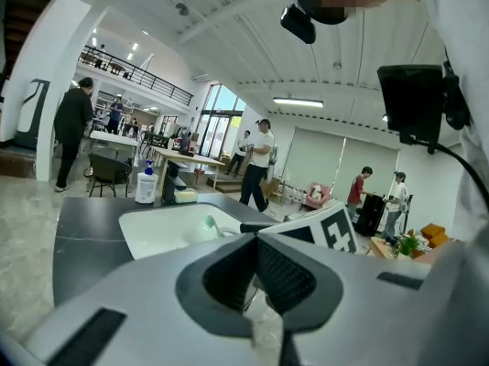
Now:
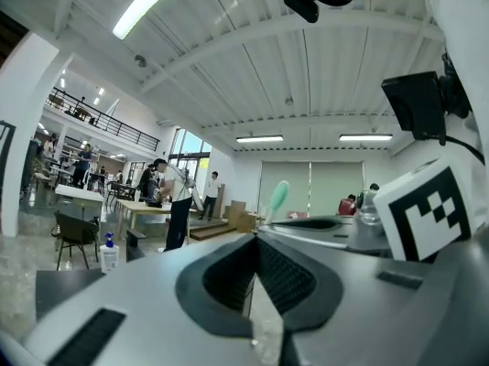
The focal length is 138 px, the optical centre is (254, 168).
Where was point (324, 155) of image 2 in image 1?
[362, 132]
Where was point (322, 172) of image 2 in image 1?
[356, 151]
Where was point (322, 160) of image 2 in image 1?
[359, 138]
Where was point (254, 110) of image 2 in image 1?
[297, 70]
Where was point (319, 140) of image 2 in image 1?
[360, 115]
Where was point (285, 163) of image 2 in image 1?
[319, 133]
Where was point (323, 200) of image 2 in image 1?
[350, 179]
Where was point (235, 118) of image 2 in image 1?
[276, 77]
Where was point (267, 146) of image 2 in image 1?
[304, 112]
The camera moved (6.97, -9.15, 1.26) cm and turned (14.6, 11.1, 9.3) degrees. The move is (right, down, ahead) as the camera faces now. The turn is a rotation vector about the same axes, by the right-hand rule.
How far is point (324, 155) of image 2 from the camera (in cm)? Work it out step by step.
Match in image 1: (362, 132)
Lens distortion: too large to triangulate
Estimated depth ~ 398.8 cm
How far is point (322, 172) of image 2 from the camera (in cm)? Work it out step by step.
Match in image 1: (356, 151)
Lens distortion: too large to triangulate
Estimated depth ~ 400.1 cm
